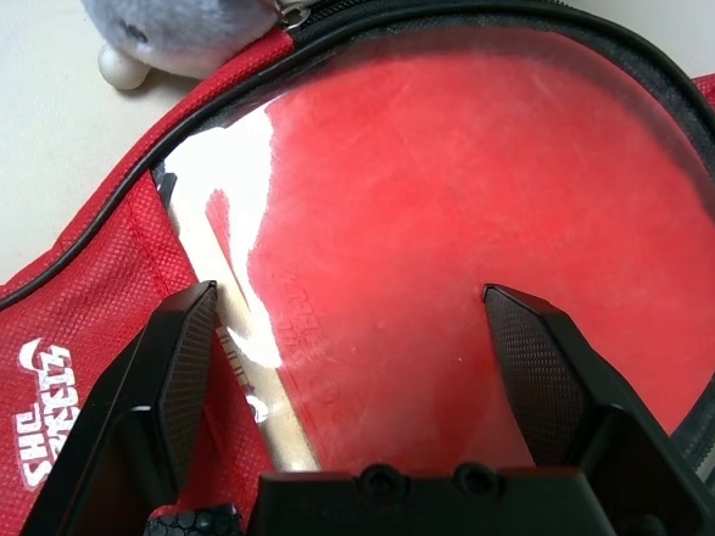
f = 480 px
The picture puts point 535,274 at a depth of 151 millimetres.
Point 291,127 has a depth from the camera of 148 millimetres.
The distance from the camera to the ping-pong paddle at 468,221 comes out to 151 millimetres.
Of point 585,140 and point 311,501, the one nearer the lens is point 311,501.
